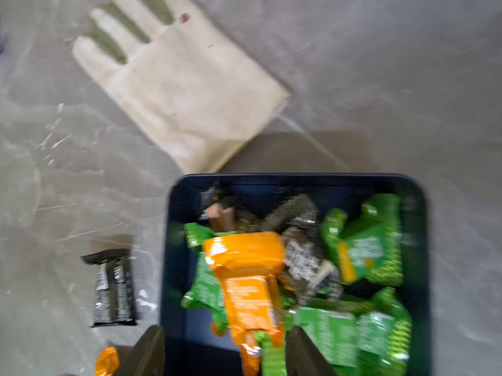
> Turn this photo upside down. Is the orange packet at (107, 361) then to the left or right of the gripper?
Right.
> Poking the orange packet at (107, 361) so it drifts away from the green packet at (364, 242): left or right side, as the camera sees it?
Right.
